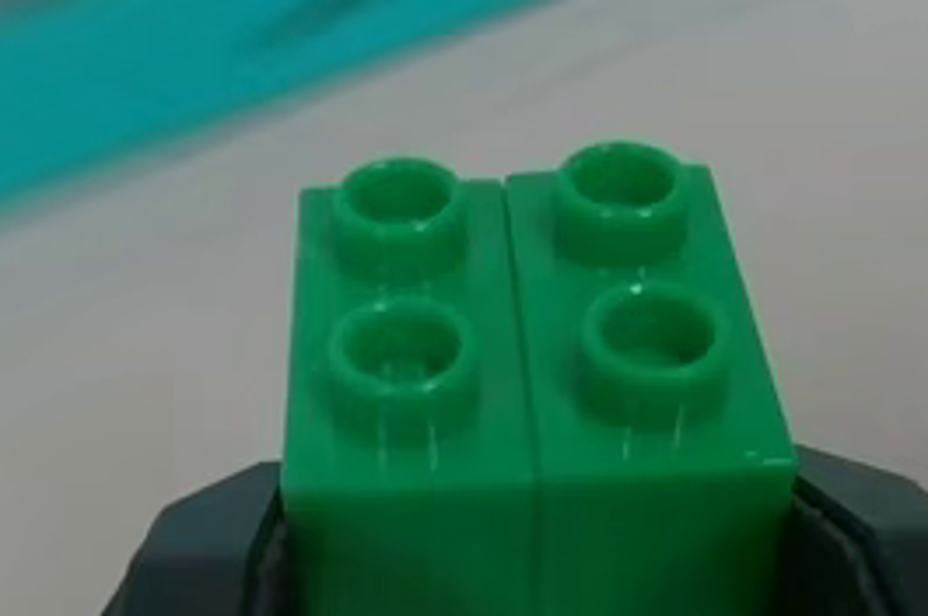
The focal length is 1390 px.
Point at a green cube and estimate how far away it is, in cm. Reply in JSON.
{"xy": [660, 435], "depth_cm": 8.6}
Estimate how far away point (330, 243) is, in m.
0.10
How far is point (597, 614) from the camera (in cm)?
9.1
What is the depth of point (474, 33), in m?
0.35
